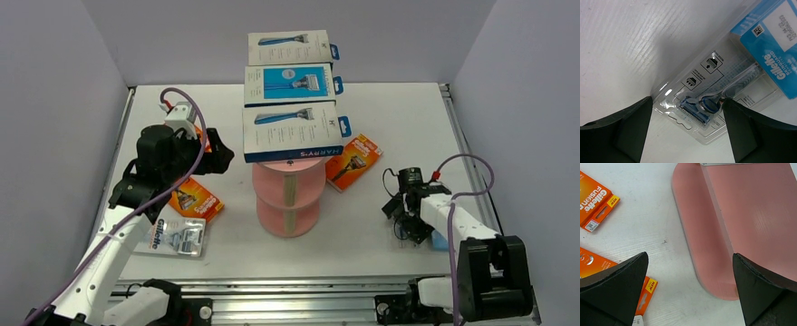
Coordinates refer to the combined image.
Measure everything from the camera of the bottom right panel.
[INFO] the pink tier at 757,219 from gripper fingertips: 6 inches
